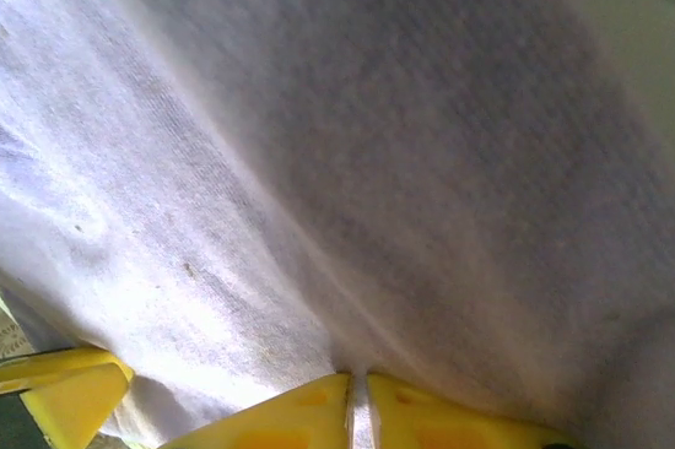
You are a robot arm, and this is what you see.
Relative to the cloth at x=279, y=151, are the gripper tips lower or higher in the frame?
The gripper tips are lower in the frame.
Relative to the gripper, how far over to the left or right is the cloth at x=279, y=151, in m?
Roughly 0.015m to the left.
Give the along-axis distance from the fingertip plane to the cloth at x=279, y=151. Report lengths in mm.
The cloth at x=279, y=151 is 7mm ahead.
